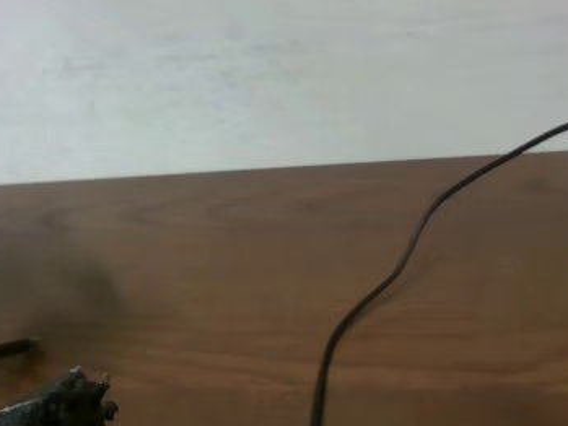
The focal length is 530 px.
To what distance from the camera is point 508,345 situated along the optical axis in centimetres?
32.6

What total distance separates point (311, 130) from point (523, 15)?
26.0 centimetres

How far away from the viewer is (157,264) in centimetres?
51.1

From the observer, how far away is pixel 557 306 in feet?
1.141

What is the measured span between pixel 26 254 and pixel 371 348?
399 mm

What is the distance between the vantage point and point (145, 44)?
2.044ft

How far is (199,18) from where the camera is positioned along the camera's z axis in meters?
0.595

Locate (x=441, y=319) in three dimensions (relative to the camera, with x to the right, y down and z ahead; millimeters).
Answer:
(112, 76, 362)

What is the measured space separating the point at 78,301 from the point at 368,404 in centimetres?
28.5

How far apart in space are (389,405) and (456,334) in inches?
2.95

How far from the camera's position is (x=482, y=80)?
557 mm

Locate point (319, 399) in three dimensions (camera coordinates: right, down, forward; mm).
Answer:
(23, 115, 323)

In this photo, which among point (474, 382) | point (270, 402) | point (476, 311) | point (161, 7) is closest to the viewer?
point (474, 382)

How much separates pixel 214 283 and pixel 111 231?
0.184m

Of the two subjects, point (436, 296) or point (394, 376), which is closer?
point (394, 376)

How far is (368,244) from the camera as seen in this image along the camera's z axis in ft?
1.533

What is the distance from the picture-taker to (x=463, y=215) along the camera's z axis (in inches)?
18.83

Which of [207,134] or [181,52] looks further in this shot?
[207,134]

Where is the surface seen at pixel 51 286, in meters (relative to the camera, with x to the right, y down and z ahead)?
(-0.210, 0.068, 0.510)

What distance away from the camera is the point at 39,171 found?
738mm

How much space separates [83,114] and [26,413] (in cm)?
65.3

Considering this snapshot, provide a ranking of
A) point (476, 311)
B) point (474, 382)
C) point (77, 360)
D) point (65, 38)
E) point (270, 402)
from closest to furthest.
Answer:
point (474, 382) < point (270, 402) < point (476, 311) < point (77, 360) < point (65, 38)

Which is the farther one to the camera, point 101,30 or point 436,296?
point 101,30
